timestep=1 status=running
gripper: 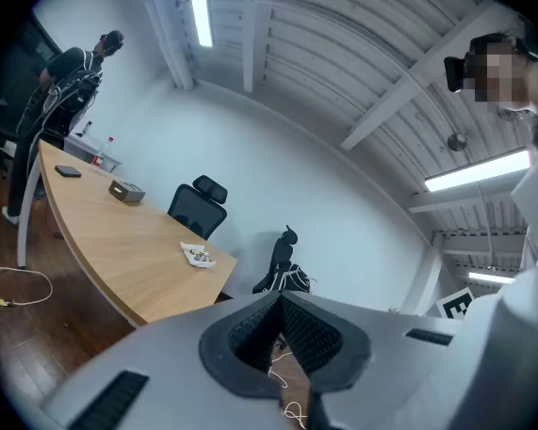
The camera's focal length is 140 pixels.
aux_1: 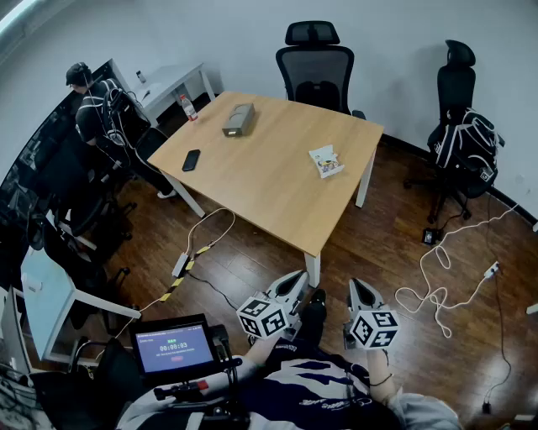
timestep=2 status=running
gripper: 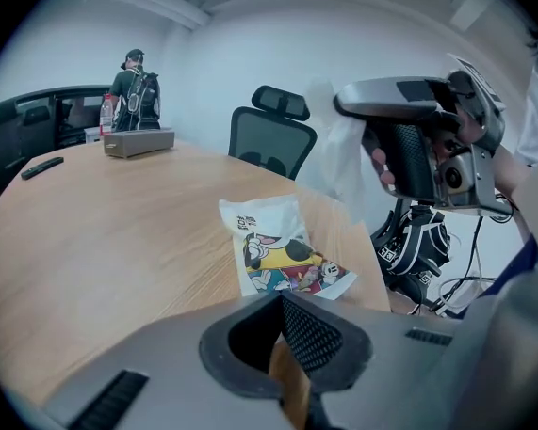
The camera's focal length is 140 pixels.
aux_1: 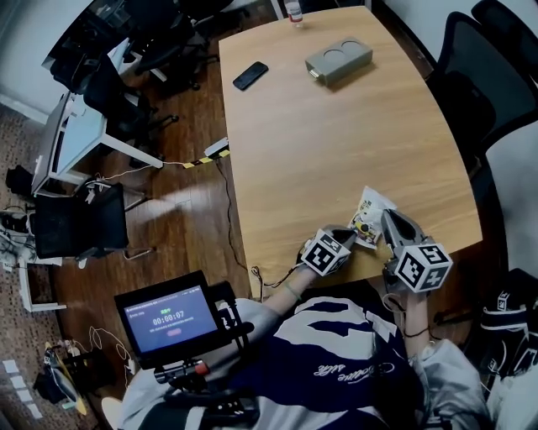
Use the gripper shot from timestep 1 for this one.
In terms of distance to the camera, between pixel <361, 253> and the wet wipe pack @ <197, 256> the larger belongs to pixel <361, 253>.
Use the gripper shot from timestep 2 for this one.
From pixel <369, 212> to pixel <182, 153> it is 1.37 m.
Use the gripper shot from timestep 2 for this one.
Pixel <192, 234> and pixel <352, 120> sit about 0.20 m from each other.
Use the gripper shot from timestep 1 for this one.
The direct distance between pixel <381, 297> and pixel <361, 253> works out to 0.95 m.
